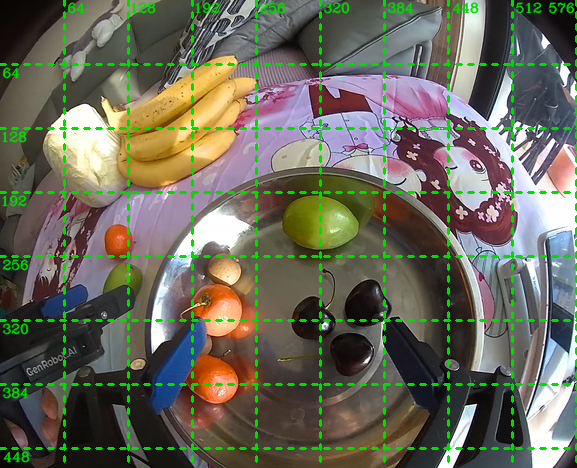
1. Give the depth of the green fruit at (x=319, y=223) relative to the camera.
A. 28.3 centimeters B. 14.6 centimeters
B
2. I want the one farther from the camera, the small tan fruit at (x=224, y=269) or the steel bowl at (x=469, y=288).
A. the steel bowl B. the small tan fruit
B
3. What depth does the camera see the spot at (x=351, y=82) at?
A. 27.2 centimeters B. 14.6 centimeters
A
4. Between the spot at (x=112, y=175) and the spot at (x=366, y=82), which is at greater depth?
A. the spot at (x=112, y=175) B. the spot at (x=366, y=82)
B
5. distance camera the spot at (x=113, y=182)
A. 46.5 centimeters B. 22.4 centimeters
B
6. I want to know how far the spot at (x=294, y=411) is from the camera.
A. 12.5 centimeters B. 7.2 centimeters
A
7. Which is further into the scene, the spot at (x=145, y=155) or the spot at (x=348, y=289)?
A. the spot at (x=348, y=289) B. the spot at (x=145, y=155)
B
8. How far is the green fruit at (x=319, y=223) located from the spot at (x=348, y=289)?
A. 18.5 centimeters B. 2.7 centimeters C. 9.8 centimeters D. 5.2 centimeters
D
